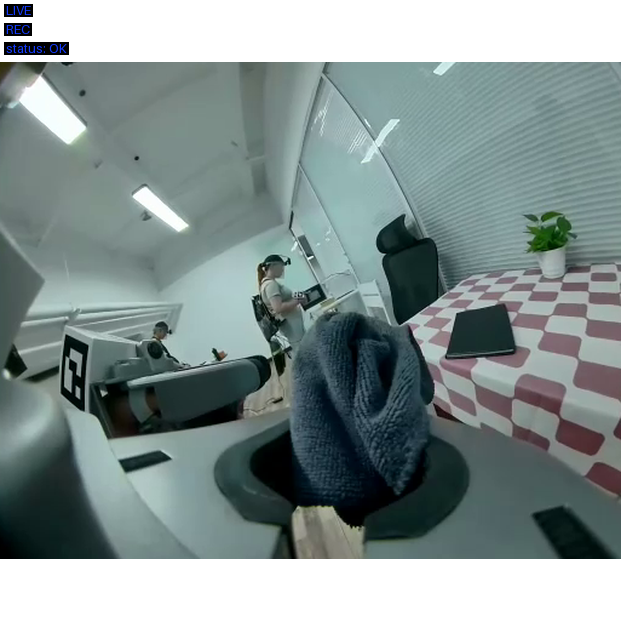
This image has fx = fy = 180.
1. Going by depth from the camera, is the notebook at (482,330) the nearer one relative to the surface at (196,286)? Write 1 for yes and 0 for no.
1
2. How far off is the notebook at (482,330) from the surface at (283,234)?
4.03m.
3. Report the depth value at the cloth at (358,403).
0.06m.
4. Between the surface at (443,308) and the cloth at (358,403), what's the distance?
0.68m.
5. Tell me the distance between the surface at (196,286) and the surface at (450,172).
4.32m.
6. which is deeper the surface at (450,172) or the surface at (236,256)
The surface at (236,256).
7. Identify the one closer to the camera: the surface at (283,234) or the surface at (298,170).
The surface at (298,170).
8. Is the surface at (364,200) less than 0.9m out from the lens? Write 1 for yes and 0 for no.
0
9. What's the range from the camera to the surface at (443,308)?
0.56m.
